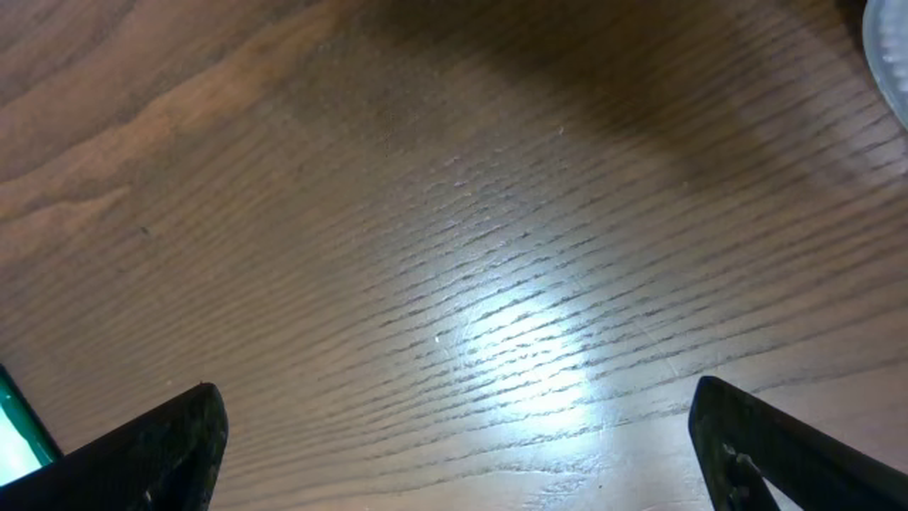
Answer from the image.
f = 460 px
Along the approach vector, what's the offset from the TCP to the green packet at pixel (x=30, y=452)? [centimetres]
10.0
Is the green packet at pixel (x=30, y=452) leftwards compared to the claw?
Yes
